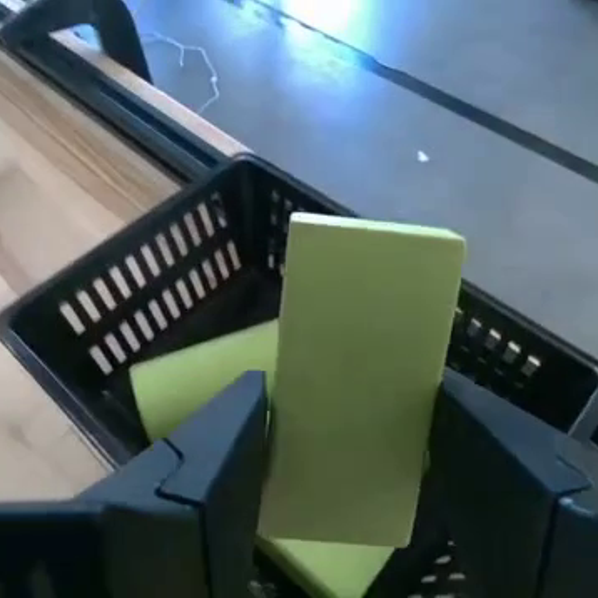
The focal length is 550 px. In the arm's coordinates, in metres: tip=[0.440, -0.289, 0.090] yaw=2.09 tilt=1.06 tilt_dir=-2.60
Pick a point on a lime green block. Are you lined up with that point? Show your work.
Lime green block: pixel (363, 364)
Spot straight below the gripper: (352, 391)
Offset right in the picture ≈ 0.001 m
Offset up in the picture ≈ -0.004 m
Picture right, in the arm's axes = (cos(yaw), sin(yaw)) = (cos(2.09), sin(2.09)) = (-0.496, 0.868)
Picture up, in the arm's axes = (-sin(yaw), cos(yaw)) = (-0.868, -0.496)
Move = offset right × picture right + offset up × picture up = 0.001 × (-0.496, 0.868) + (-0.004) × (-0.868, -0.496) = (0.003, 0.003) m
Target = tip + move = (0.440, -0.289) + (0.003, 0.003) = (0.443, -0.286) m
Distance to move = √(0.003² + 0.003²) = 0.004 m
Lined up (within 0.02 m)? 0.004 < 0.02, so yes
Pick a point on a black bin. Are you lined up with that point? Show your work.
Black bin: pixel (89, 306)
Spot straight below the gripper: (352, 391)
Offset right in the picture ≈ -0.090 m
Offset up in the picture ≈ 0.070 m
Picture right, in the arm's axes = (cos(yaw), sin(yaw)) = (cos(2.09), sin(2.09)) = (-0.496, 0.868)
Picture up, in the arm's axes = (-sin(yaw), cos(yaw)) = (-0.868, -0.496)
Move = offset right × picture right + offset up × picture up = -0.090 × (-0.496, 0.868) + 0.070 × (-0.868, -0.496) = (-0.016, -0.113) m
Target = tip + move = (0.440, -0.289) + (-0.016, -0.113) = (0.424, -0.402) m
Distance to move = √((-0.016)² + (-0.113)²) = 0.114 m
Lined up (within 0.02 m)? 0.114 ≥ 0.02, so no
